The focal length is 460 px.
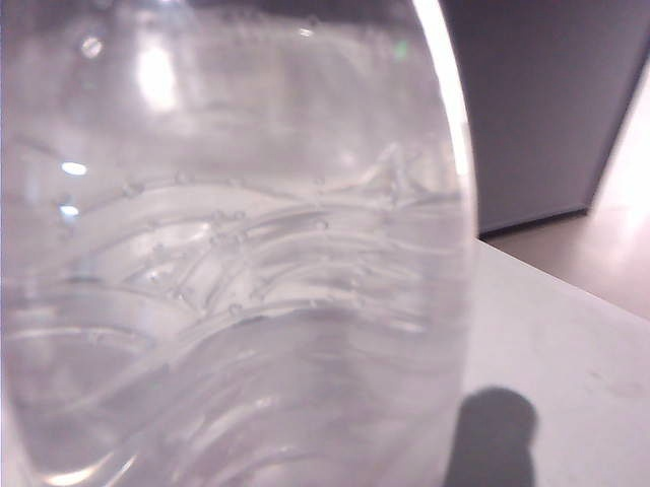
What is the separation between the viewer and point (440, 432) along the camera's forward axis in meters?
0.230

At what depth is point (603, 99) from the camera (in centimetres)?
177.3

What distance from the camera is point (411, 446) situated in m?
0.219

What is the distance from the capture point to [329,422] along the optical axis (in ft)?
0.722

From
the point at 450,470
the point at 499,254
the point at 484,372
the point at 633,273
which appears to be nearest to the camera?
the point at 450,470

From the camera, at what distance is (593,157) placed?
192.7 centimetres

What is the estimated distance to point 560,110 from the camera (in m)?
1.690

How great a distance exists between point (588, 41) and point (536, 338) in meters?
1.674

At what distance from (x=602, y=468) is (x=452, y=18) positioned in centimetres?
132.9

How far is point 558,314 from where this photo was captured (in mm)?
320

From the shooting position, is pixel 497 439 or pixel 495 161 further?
pixel 495 161

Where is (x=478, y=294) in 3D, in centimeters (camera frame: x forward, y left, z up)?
(33.5, -10.7, -3.8)

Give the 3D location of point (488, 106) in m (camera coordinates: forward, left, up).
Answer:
(1.524, -0.516, 0.448)

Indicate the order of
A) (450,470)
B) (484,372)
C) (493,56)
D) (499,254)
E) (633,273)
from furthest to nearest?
(633,273), (493,56), (499,254), (484,372), (450,470)

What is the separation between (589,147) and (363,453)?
6.630ft

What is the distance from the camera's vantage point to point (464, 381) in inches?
10.33

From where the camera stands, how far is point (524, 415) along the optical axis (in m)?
0.243

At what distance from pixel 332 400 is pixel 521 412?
102 millimetres

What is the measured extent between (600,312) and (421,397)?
165mm

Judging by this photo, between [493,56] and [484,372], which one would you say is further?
[493,56]

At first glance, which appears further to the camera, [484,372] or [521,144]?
[521,144]

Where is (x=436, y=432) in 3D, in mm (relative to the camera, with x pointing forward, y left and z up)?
(230, -52, -95)

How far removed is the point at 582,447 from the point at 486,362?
6.4cm
